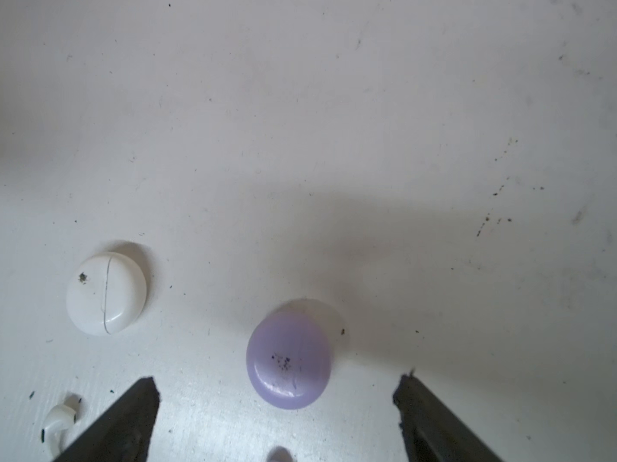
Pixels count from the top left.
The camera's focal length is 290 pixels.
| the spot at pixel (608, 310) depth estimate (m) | 0.185 |
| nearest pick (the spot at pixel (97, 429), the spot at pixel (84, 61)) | spot at pixel (97, 429) |
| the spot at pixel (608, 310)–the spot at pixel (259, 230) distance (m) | 0.206 |
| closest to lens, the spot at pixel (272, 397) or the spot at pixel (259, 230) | spot at pixel (272, 397) |
